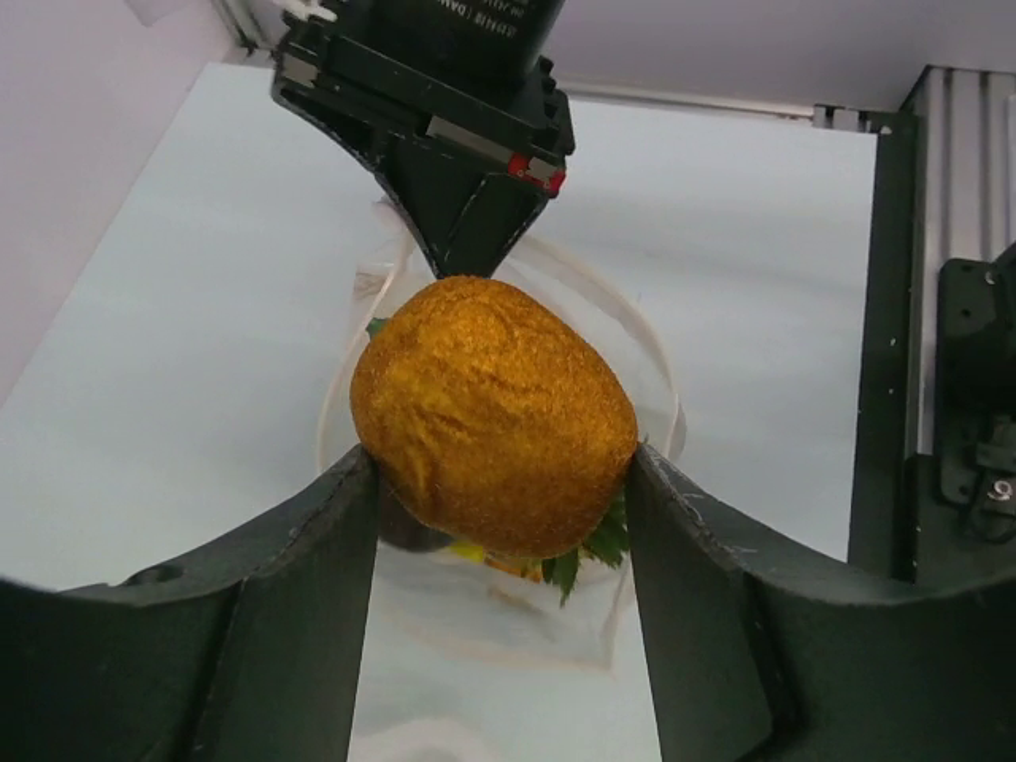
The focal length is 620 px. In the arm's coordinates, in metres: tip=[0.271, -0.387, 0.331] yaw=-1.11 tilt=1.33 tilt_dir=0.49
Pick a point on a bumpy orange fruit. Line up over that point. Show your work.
Bumpy orange fruit: at (494, 405)
Going straight down, the gripper lands at: (504, 451)
Error right in the image ≈ 0.002 m
Error up in the image ≈ 0.000 m
Image right, in the arm's axes = (cos(yaw), sin(yaw)) = (cos(-1.11), sin(-1.11)) = (0.445, -0.896)
Image up, in the arm's axes = (-sin(yaw), cos(yaw)) = (0.896, 0.445)
Move = error right × image right + error up × image up = 0.002 × (0.445, -0.896) + 0.000 × (0.896, 0.445) = (0.001, -0.002) m
Goal = tip + move = (0.271, -0.387) + (0.001, -0.002) = (0.272, -0.389) m
Length of the move = √(0.001² + (-0.002)²) = 0.002 m
Lined up before the move (within 0.02 m)? 0.002 < 0.02, so yes
